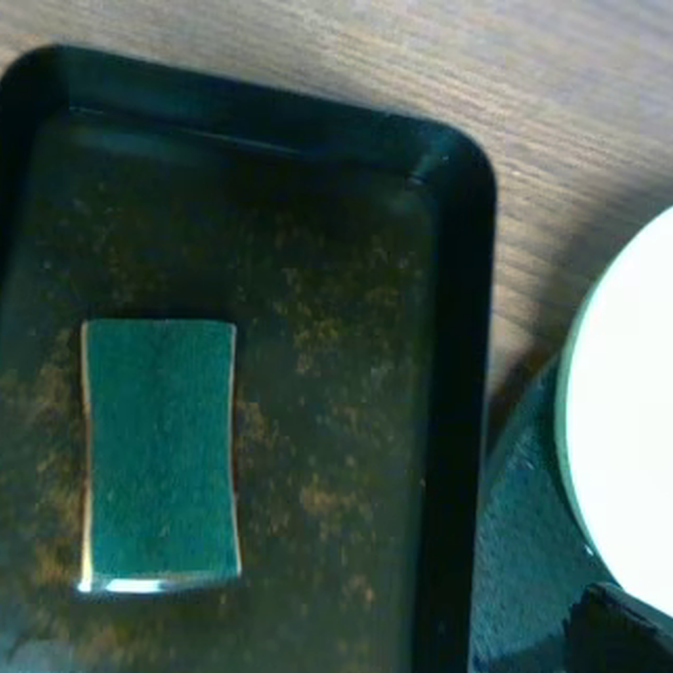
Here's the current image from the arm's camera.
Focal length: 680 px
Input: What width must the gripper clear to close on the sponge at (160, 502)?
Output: 4.8 centimetres
